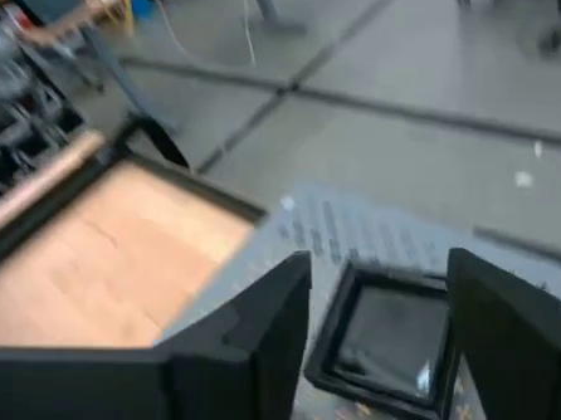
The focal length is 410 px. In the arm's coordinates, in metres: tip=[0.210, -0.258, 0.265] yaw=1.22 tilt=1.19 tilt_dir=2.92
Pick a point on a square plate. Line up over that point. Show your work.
Square plate: pixel (393, 332)
Going straight down, the gripper lands at: (424, 384)
Offset right in the image ≈ -0.010 m
Offset up in the image ≈ 0.025 m
Image right, in the arm's axes = (cos(yaw), sin(yaw)) = (cos(1.22), sin(1.22)) = (0.344, 0.939)
Image up, in the arm's axes = (-sin(yaw), cos(yaw)) = (-0.939, 0.344)
Move = offset right × image right + offset up × image up = -0.010 × (0.344, 0.939) + 0.025 × (-0.939, 0.344) = (-0.027, -0.001) m
New position = tip + move = (0.210, -0.258) + (-0.027, -0.001) = (0.183, -0.259) m
Length of the move = √((-0.027)² + (-0.001)²) = 0.027 m
Lined up already (within 0.02 m)? 0.027 ≥ 0.02, so no
